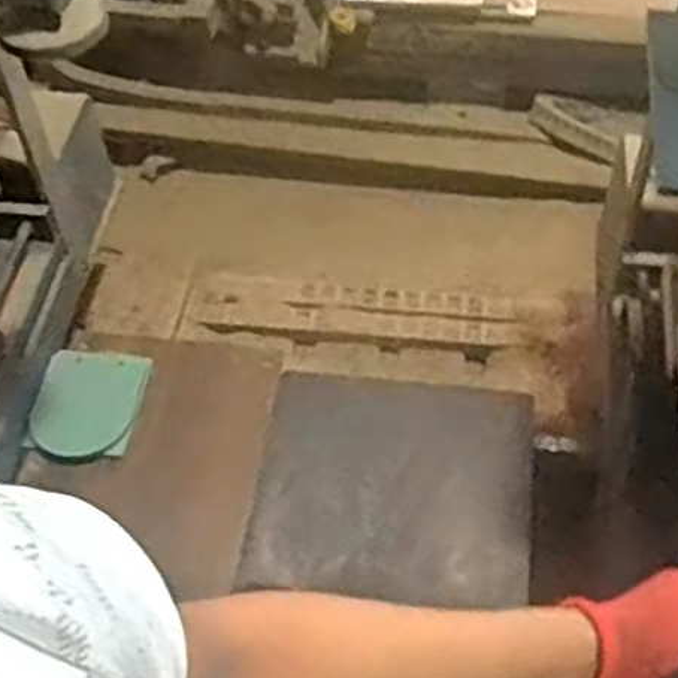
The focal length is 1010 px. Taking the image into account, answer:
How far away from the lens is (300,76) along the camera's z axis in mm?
2096

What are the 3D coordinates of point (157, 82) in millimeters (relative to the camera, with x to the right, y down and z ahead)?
(-352, -499, 2028)

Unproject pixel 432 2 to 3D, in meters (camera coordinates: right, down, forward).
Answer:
(0.188, -0.670, 2.037)

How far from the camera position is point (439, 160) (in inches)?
85.08

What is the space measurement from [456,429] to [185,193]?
0.992m

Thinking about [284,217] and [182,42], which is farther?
[284,217]

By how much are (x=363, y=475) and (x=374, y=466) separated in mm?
20

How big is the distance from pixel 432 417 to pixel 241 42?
0.942 meters

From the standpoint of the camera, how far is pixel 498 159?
2164mm

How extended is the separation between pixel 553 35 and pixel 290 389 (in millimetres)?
1027

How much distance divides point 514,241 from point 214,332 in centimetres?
67.9

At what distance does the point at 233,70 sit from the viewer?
2.048 m

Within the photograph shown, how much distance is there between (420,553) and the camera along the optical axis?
4.420ft

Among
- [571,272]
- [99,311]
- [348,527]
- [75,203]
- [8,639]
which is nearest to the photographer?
[8,639]

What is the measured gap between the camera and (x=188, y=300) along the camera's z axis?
181.8 cm

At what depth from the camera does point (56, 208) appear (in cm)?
150.6

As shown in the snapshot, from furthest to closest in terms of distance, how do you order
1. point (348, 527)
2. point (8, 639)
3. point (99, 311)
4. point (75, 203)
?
point (99, 311) > point (75, 203) > point (348, 527) > point (8, 639)

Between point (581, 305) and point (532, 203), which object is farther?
point (532, 203)

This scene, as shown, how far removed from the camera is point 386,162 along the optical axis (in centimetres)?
217.3

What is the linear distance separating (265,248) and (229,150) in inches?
8.59

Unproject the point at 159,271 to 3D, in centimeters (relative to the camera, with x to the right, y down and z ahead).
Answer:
(-32.9, -12.4, 189.5)

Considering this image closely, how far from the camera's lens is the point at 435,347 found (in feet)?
5.962

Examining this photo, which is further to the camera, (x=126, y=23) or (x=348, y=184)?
(x=348, y=184)
